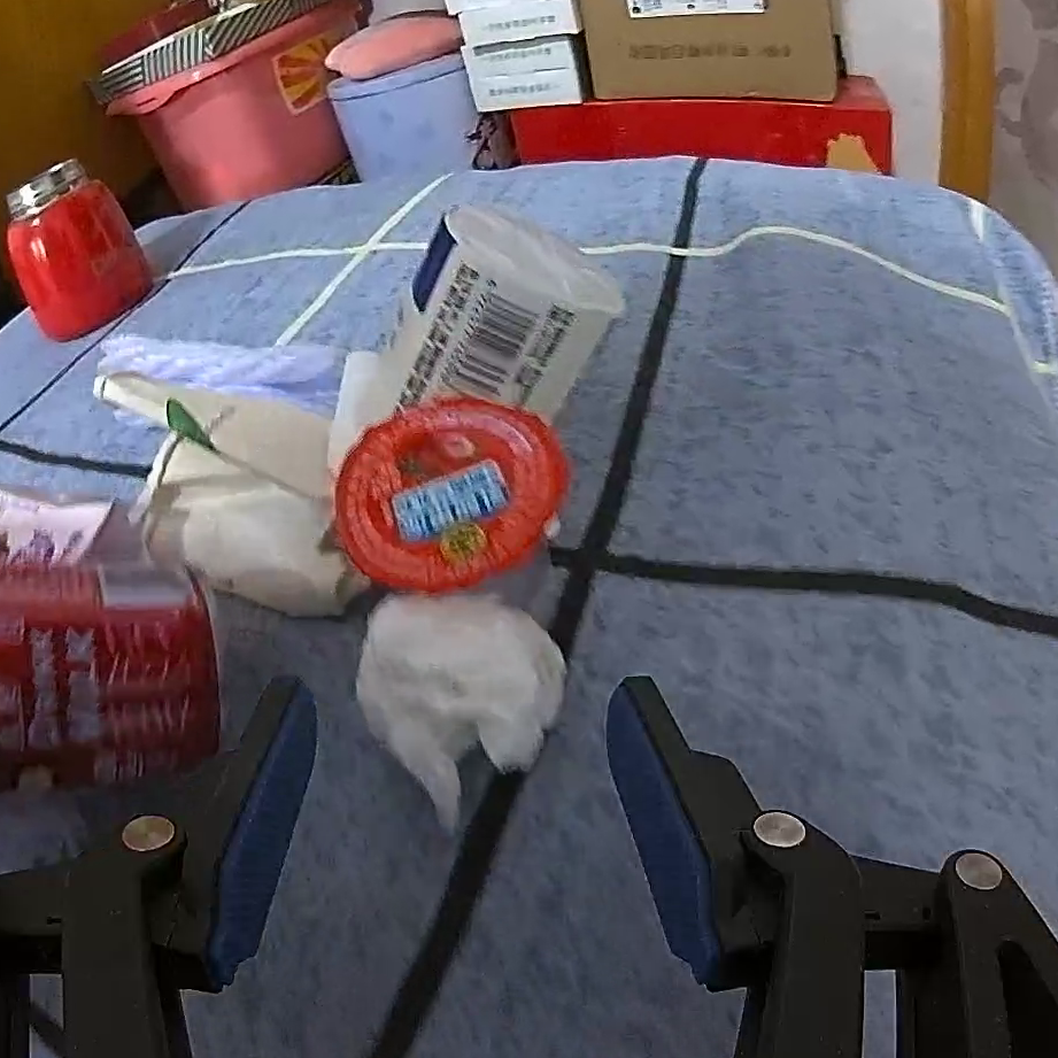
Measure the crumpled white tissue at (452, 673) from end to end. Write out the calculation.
Real size ≈ 4.2 cm
Edge pixels: (393, 596), (525, 769)
Size in pixels = √((525 − 393)² + (769 − 596)²) = 218 px
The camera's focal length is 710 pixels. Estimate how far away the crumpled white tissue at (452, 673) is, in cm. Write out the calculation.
Depth = focal length × real size ÷ size in pixels = 710 × 4.2 ÷ 218 = 13.7 cm
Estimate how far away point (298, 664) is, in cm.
17.3
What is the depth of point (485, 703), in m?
0.125
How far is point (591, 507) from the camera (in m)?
0.186
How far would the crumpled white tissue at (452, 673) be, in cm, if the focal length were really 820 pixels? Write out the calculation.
Depth = focal length × real size ÷ size in pixels = 820 × 4.2 ÷ 218 = 15.8 cm
